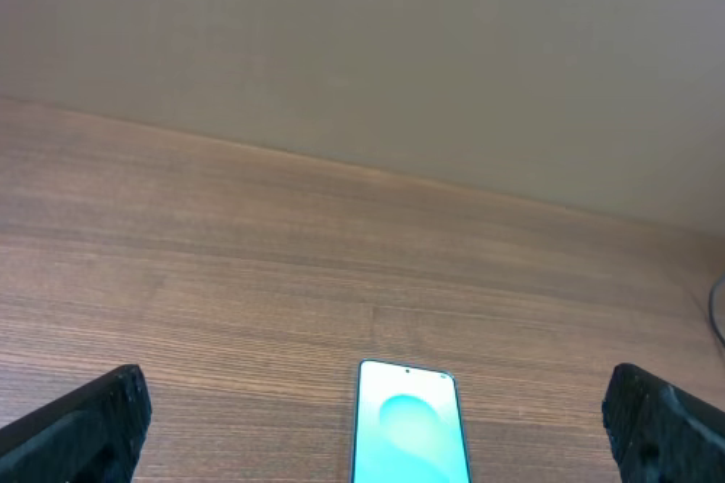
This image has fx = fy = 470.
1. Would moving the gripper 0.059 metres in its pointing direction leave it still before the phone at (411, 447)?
Yes.
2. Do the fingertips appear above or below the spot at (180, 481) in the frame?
Above.
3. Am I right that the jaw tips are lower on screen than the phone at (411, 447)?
No.
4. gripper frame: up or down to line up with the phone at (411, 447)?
Down.
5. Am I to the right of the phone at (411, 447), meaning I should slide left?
No.
